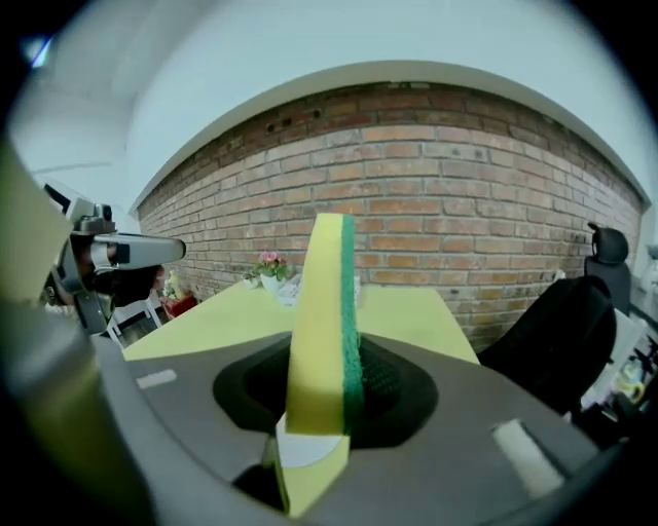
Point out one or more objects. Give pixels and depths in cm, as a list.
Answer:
- cloth (321, 307): 9.3 cm

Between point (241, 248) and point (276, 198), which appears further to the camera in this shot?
point (241, 248)

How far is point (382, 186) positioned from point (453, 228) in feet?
0.875

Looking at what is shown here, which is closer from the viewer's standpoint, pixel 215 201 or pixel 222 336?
pixel 222 336

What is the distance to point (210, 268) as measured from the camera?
0.807 metres

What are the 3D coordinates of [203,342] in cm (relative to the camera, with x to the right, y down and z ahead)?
(-31.2, 20.8, 29.0)

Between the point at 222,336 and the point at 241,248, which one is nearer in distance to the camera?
the point at 222,336

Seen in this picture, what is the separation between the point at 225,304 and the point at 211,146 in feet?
2.593

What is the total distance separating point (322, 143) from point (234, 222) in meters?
0.514

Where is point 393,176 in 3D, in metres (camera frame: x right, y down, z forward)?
(0.195, -0.254, 0.433)

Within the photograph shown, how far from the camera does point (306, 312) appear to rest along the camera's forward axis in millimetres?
92

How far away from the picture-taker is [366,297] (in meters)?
0.478

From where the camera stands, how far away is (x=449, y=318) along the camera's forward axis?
32.5 centimetres

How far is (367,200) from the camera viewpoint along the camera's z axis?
0.476 m

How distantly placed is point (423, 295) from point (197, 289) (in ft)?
4.462

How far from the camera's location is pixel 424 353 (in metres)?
0.062

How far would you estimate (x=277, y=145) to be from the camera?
0.502 meters

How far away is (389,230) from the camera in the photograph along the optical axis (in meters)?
0.482
